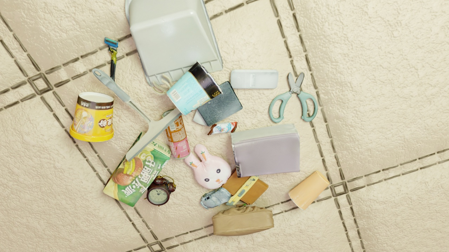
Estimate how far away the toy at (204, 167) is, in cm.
103.1
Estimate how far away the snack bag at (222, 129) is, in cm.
95.7
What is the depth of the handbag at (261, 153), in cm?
97.7
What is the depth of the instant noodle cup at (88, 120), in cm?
91.1
